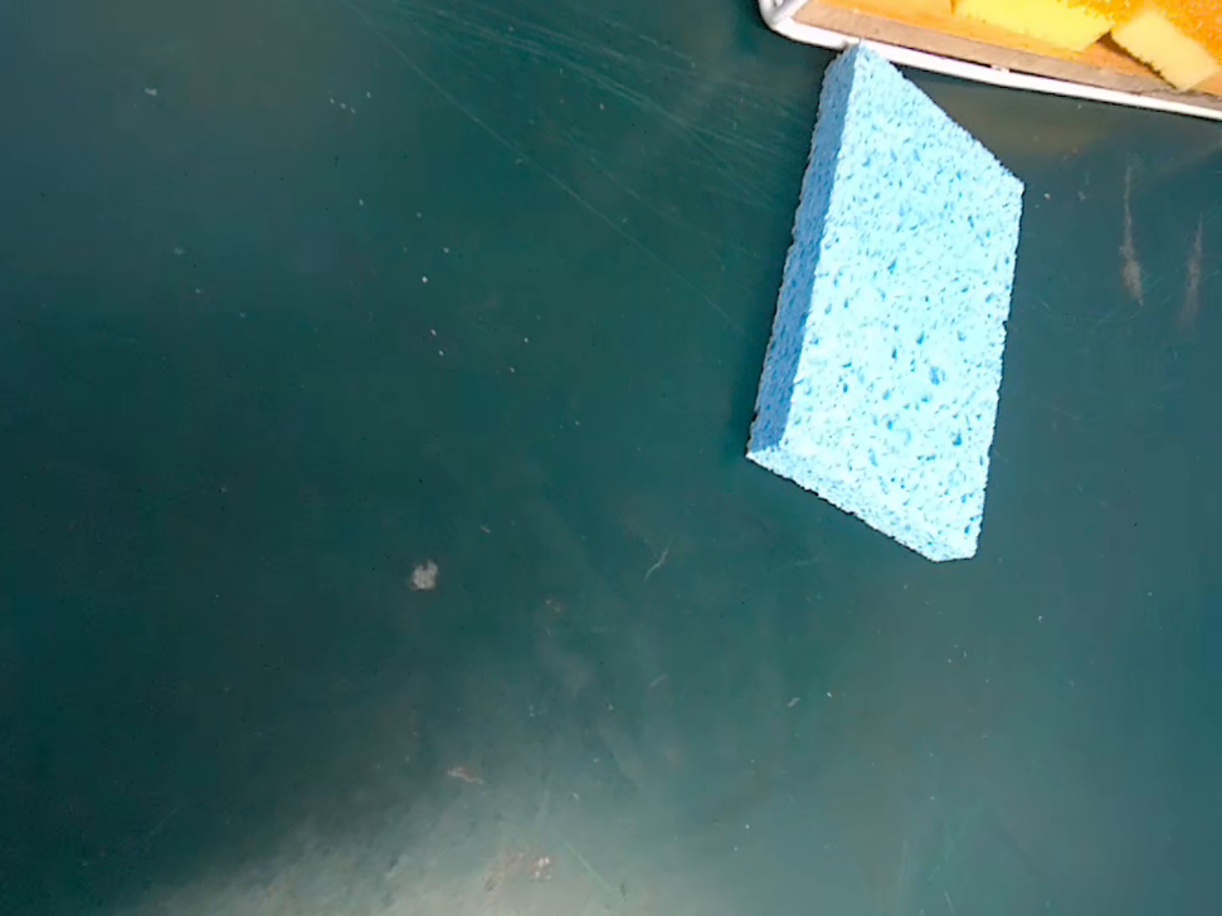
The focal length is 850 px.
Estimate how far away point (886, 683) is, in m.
0.236
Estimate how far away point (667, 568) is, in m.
0.203
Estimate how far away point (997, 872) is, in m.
0.250
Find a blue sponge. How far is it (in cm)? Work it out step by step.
Pixel: (876, 408)
Edge pixels: (859, 518), (930, 101)
Span in the image = √((930 - 859)² + (518 - 101)²) = 423 px
Physical span ≈ 11.8 cm
Distance = focal length · physical span / span in the image = 850 · 11.8 / 423 = 23.7 cm
